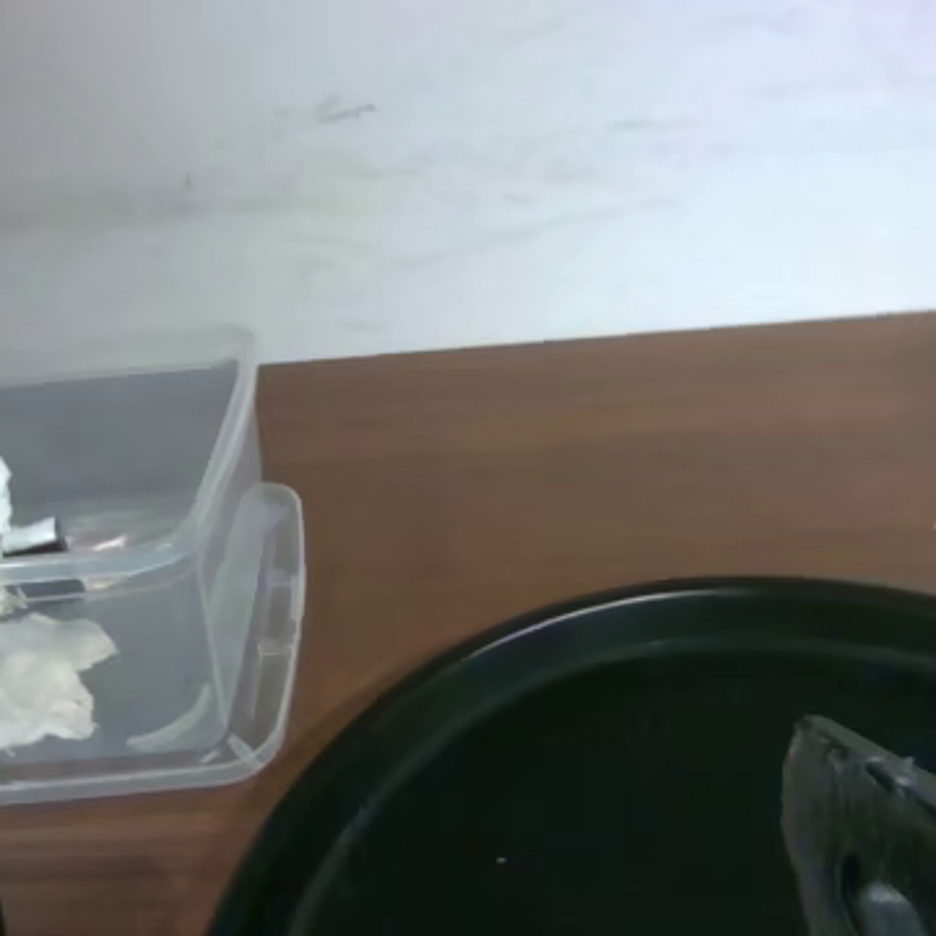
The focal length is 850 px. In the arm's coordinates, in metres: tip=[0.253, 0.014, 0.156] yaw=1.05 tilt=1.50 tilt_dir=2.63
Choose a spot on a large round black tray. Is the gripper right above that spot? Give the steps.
Large round black tray: at (716, 757)
Where the gripper would land: below the picture
Offset right in the picture ≈ 0.101 m
Offset up in the picture ≈ 0.137 m
Picture right, in the arm's axes = (cos(yaw), sin(yaw)) = (cos(1.05), sin(1.05)) = (0.498, 0.867)
Picture up, in the arm's axes = (-sin(yaw), cos(yaw)) = (-0.867, 0.498)
Move = offset right × picture right + offset up × picture up = 0.101 × (0.498, 0.867) + 0.137 × (-0.867, 0.498) = (-0.068, 0.156) m
Target = tip + move = (0.253, 0.014) + (-0.068, 0.156) = (0.185, 0.170) m
Length of the move = √((-0.068)² + 0.156²) = 0.170 m
Lined up (within 0.02 m)? 0.170 ≥ 0.02, so no
